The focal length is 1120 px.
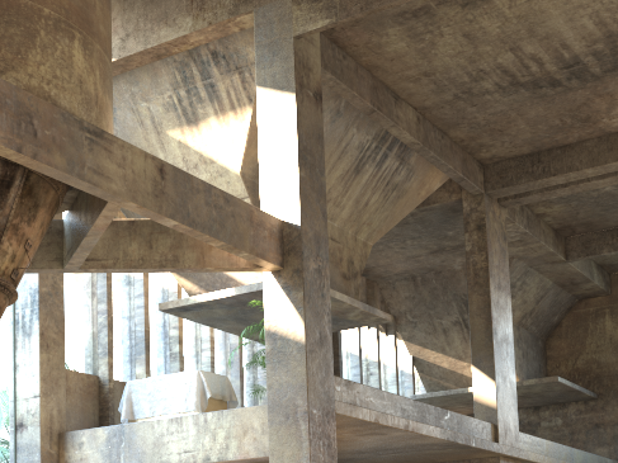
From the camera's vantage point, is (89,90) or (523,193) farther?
(523,193)

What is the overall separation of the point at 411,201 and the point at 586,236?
6.60m

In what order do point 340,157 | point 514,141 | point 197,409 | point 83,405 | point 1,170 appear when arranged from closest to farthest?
point 1,170 → point 197,409 → point 83,405 → point 340,157 → point 514,141

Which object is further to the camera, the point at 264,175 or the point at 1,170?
the point at 264,175

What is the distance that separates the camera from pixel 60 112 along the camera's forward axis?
11.4m

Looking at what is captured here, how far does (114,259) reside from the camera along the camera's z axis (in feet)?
47.1

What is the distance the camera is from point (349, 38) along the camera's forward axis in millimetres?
16920

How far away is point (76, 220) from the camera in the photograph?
13.6 metres

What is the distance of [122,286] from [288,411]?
1778 inches

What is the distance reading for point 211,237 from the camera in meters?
13.3

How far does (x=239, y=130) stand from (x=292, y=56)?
78.6 inches

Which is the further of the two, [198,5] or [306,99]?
[198,5]

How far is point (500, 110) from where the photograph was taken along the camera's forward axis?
64.2 feet

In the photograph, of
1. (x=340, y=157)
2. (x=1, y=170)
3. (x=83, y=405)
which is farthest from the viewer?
(x=340, y=157)

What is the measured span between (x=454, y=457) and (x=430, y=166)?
531 centimetres

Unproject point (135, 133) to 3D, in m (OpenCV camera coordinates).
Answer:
(-2.70, -1.48, 17.81)

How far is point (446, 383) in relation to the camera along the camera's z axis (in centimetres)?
2831

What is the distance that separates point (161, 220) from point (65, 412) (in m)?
5.38

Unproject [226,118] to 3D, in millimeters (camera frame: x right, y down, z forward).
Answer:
(-1229, -1626, 17113)

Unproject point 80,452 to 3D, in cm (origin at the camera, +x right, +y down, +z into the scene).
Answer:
(-339, 322, 1618)

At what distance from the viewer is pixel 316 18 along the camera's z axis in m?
15.4

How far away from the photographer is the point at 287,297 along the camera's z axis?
14.6m

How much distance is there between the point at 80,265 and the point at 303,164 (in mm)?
3224
